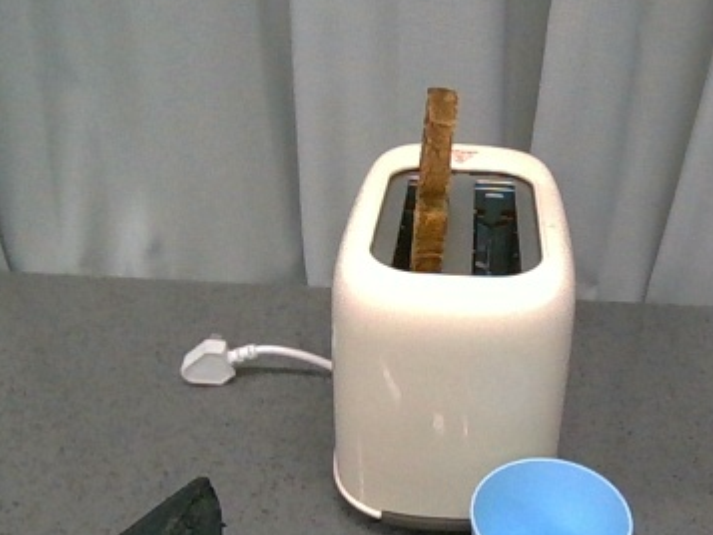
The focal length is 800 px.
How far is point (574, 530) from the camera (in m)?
0.411
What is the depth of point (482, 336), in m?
0.389
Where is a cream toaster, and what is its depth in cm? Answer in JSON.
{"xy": [450, 342], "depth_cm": 39.1}
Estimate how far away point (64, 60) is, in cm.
62.7
